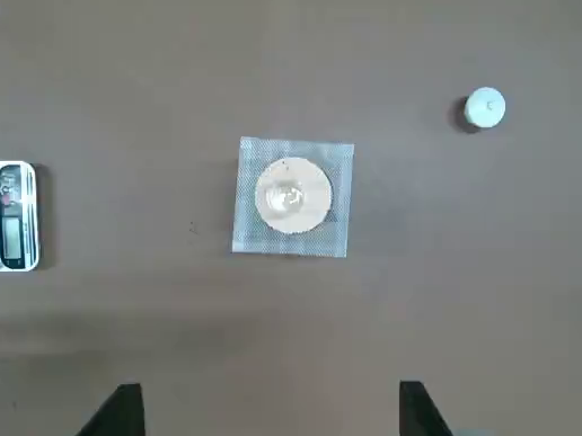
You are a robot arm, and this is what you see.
Question: So how far away from us is the white-capped little bottle near (485, 107) in this picture?
Answer: 56.4 centimetres

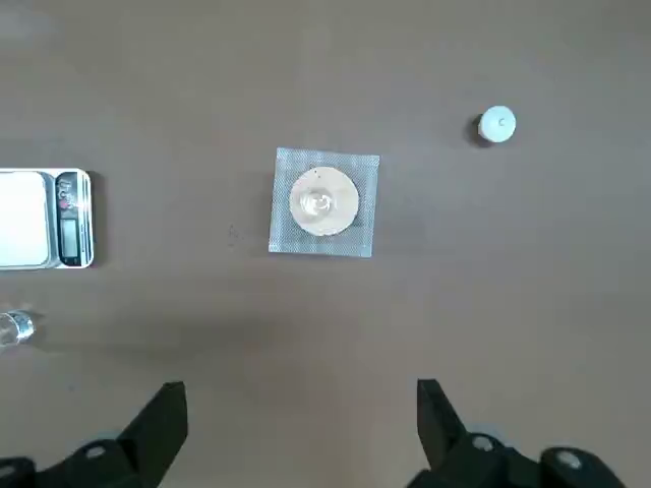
Question: So how far away from us is pixel (306, 43) in this picture?
Answer: 58.7 centimetres

